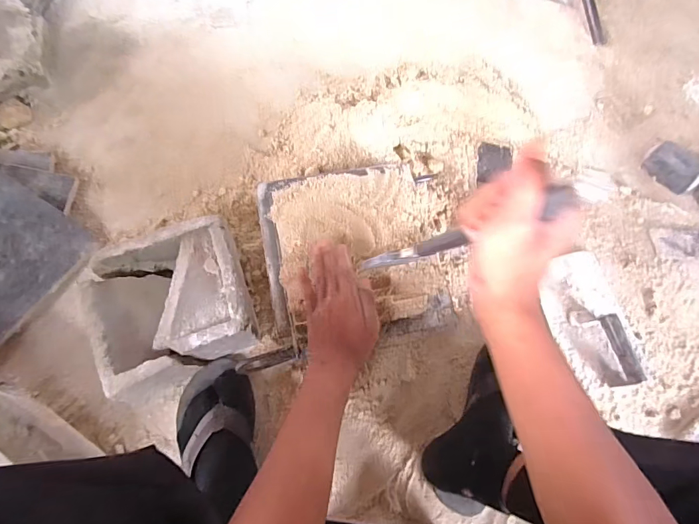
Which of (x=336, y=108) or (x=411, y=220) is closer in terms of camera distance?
(x=411, y=220)

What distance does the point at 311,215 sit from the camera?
0.594 meters

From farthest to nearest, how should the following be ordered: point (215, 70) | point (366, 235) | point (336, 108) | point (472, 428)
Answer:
point (215, 70) > point (336, 108) > point (366, 235) > point (472, 428)

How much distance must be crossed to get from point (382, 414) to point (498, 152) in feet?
1.745

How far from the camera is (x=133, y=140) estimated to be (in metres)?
0.773

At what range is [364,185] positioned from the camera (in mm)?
613

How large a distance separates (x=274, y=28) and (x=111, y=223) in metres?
0.520

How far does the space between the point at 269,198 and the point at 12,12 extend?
60.2cm

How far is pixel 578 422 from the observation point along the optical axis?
0.906 ft

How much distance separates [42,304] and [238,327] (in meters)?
0.340

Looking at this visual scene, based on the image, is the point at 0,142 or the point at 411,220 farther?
the point at 0,142

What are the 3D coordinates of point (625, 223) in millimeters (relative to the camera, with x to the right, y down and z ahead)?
(520, -72, 750)

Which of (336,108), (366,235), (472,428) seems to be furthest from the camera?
(336,108)

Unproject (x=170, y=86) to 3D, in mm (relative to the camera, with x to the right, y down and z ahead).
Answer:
(-349, -344, 813)

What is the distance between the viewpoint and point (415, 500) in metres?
0.584

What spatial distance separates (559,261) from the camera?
0.699 meters

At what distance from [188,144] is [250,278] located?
299mm

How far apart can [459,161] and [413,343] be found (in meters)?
0.360

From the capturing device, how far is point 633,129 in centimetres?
82.7

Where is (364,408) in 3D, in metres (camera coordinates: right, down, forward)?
(0.024, 0.224, 0.623)

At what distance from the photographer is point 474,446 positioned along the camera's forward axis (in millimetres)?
505

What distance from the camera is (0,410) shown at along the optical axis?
0.611m

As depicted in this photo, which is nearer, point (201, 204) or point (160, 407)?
point (160, 407)
